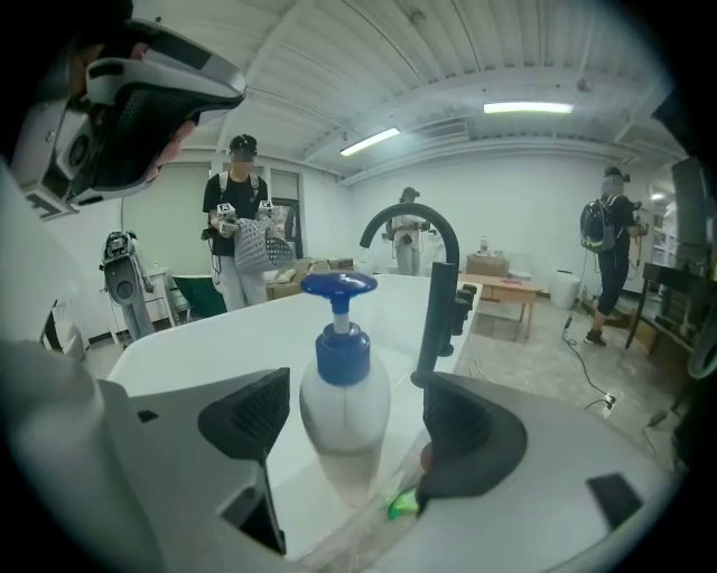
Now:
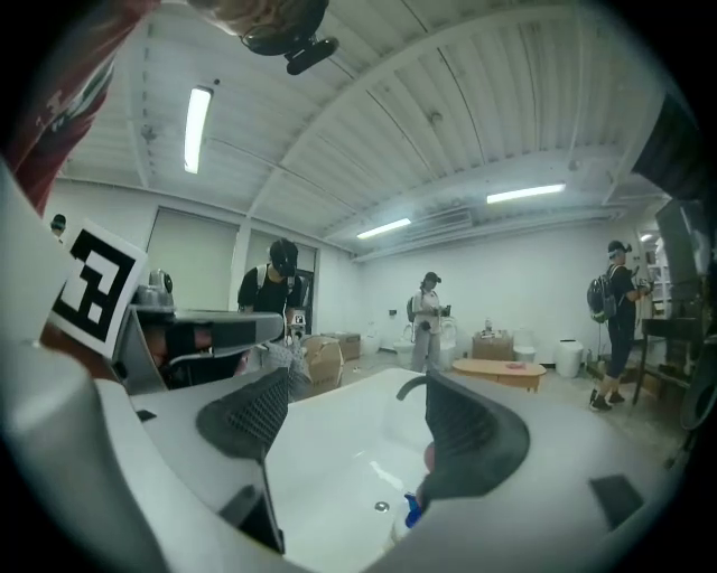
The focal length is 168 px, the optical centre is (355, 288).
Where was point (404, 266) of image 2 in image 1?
[396, 186]
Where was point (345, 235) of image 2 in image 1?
[328, 154]
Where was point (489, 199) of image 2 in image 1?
[486, 109]
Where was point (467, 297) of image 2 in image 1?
[464, 215]
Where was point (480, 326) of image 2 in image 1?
[475, 246]
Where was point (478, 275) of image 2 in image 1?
[475, 194]
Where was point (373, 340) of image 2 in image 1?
[367, 265]
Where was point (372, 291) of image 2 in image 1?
[363, 215]
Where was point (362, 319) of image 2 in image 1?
[354, 245]
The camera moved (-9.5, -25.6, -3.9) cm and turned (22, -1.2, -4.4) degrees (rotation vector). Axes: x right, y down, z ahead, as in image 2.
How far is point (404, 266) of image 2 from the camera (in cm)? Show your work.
Match in image 1: (396, 186)
Lens distortion: too large to triangulate
Depth ≈ 406.1 cm
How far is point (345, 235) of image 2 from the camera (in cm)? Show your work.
Match in image 1: (328, 154)
Lens distortion: too large to triangulate
Depth ≈ 395.3 cm
